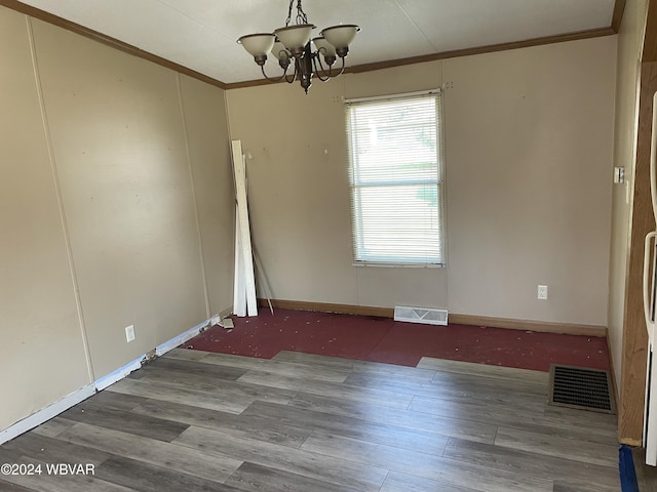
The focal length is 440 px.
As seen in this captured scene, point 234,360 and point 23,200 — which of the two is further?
point 234,360

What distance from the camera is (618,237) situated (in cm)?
277

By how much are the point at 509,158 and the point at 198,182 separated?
2.65m

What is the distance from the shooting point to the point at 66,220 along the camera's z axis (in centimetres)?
279

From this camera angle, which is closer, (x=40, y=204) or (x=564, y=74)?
(x=40, y=204)

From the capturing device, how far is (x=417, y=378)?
2.96m

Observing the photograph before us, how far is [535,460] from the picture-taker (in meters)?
2.08

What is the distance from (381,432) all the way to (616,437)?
3.81ft

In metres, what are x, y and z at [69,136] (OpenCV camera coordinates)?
(-1.65, -0.69, 2.82)

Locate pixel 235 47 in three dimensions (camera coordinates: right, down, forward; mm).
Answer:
(-687, -1470, 3291)

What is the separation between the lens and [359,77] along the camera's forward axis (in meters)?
3.88

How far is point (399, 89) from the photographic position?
3.76m

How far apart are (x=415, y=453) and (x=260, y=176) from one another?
3.04 meters

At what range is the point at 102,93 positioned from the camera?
3068mm

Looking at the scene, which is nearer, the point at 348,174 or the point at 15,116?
the point at 15,116

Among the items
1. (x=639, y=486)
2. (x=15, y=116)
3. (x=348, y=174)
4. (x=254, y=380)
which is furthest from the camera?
(x=348, y=174)

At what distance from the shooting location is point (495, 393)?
2709mm

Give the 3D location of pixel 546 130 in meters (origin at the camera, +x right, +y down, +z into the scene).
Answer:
(1.66, -0.88, 3.38)

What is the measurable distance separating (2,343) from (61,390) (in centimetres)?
52

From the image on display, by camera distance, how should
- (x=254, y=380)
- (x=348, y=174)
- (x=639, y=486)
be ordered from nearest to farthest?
1. (x=639, y=486)
2. (x=254, y=380)
3. (x=348, y=174)

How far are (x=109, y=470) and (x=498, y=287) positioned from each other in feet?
9.98

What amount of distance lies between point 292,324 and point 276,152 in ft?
5.45

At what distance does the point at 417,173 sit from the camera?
3.83 metres
